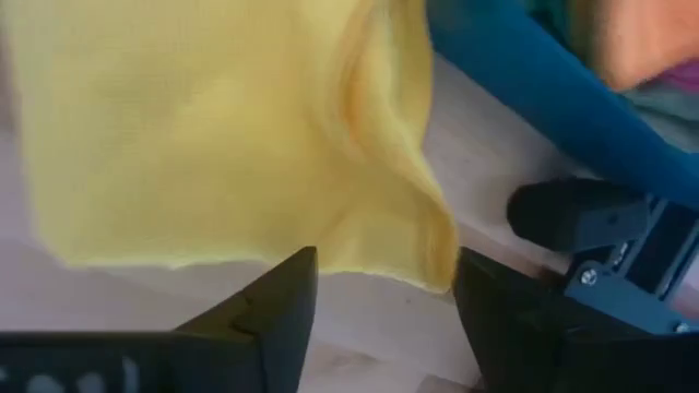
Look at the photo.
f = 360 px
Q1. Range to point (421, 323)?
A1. Roughly 198 millimetres.

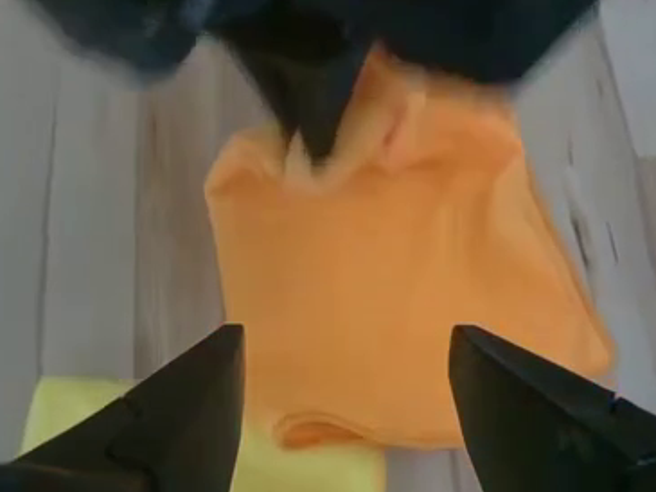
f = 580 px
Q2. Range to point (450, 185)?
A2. Roughly 330 millimetres.

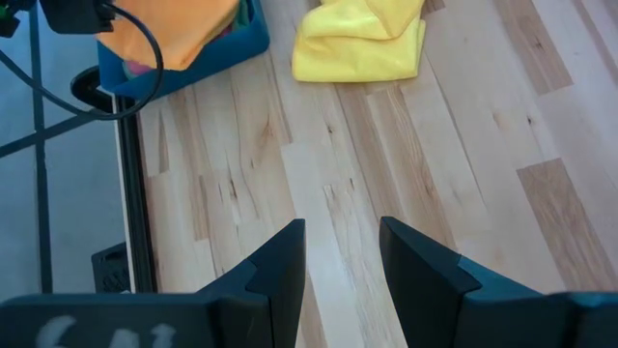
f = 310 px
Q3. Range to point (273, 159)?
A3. Roughly 431 millimetres.

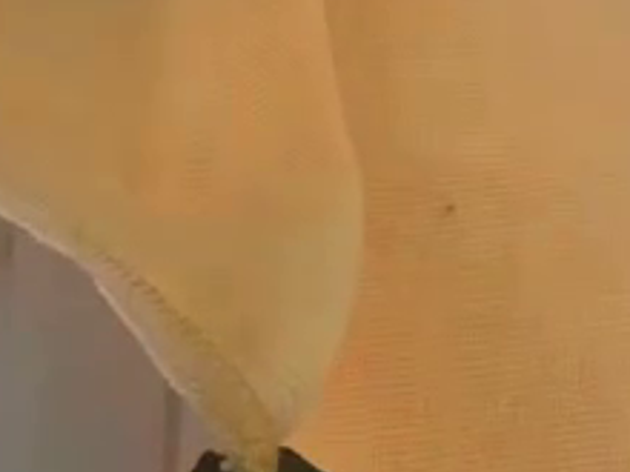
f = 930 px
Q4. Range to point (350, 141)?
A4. Roughly 242 millimetres.

